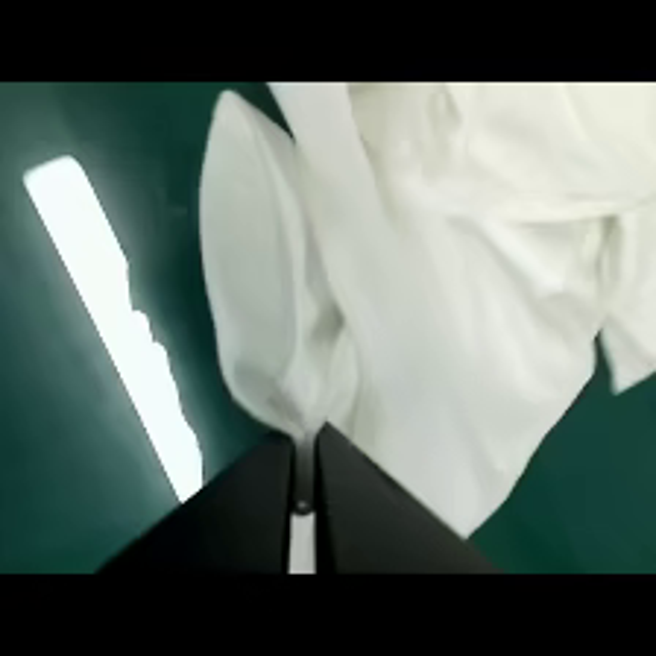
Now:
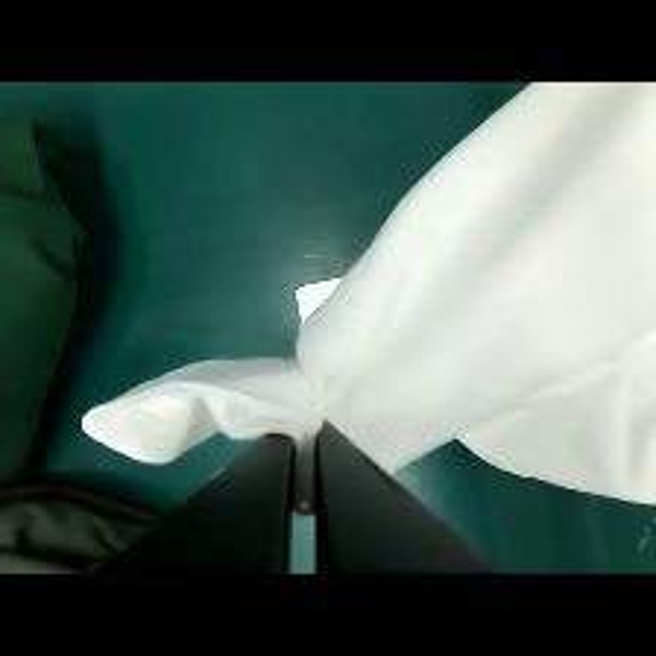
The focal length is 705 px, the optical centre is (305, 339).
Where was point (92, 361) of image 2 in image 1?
out of view
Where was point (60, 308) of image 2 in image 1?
out of view
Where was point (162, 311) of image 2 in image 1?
out of view
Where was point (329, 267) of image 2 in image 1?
out of view
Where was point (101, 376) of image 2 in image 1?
out of view
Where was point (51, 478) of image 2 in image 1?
out of view
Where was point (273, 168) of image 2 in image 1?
out of view
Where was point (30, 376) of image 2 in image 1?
out of view
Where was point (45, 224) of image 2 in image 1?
out of view
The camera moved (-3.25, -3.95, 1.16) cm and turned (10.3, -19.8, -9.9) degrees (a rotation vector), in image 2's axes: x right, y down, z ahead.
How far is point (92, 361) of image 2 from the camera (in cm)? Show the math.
In image 1: out of view, so can't triangulate
Depth: about 37.3 cm
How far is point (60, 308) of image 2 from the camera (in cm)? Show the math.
In image 1: out of view, so can't triangulate
Depth: about 32.7 cm
